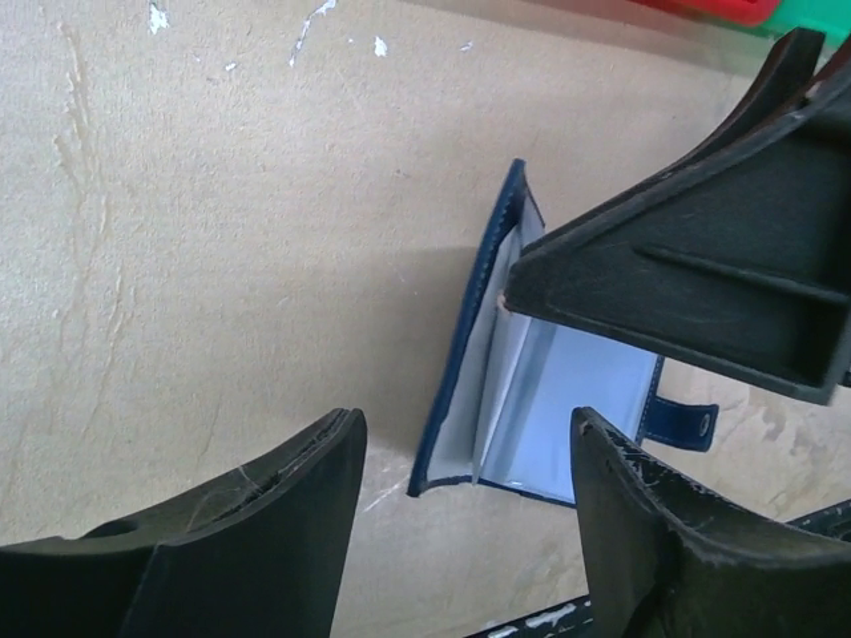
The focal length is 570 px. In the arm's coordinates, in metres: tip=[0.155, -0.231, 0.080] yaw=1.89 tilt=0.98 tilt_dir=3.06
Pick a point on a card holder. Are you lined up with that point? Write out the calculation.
Card holder: pixel (531, 368)
Spot straight below the gripper: (376, 399)
Error right in the picture ≈ 0.059 m
Error up in the picture ≈ 0.010 m
Picture right, in the arm's axes = (cos(yaw), sin(yaw)) = (cos(1.89), sin(1.89)) = (-0.314, 0.949)
Picture up, in the arm's axes = (-sin(yaw), cos(yaw)) = (-0.949, -0.314)
Move = error right * picture right + error up * picture up = 0.059 * (-0.314, 0.949) + 0.010 * (-0.949, -0.314) = (-0.028, 0.053) m
Goal = tip + move = (0.155, -0.231) + (-0.028, 0.053) = (0.127, -0.178) m
Length of the move = sqrt((-0.028)^2 + 0.053^2) = 0.060 m
Lined up (within 0.02 m)? 0.060 >= 0.02, so no
